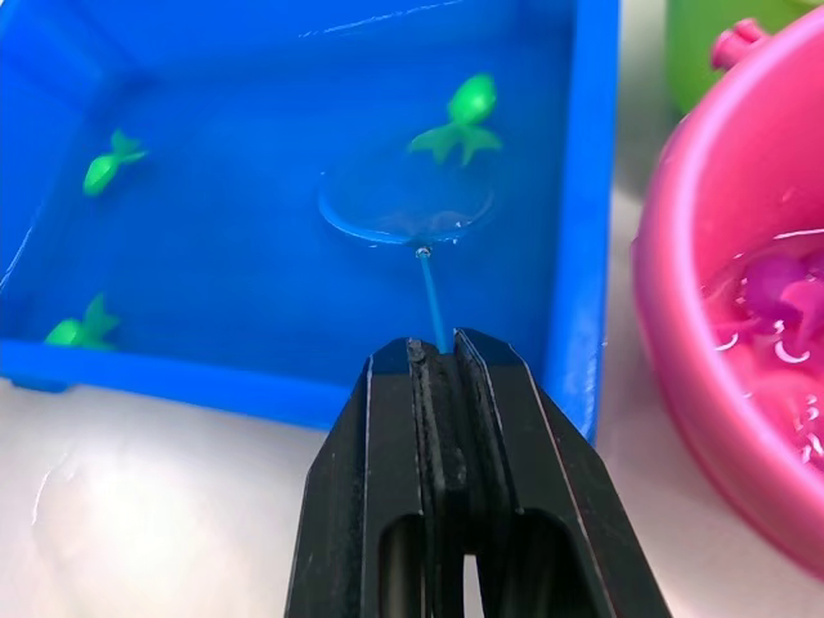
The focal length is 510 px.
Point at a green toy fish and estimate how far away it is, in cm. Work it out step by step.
Location: (126, 151)
Edges: (84, 182), (134, 139)
Size in the image = sqrt((134 - 84)**2 + (182 - 139)**2) = 66 px
True size ~ 3.4 cm
Distance = focal length * true size / size in the image = 510 * 3.4 / 66 = 26.3 cm
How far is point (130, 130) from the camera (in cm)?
26.7
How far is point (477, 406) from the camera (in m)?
0.07
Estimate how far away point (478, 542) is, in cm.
6.1
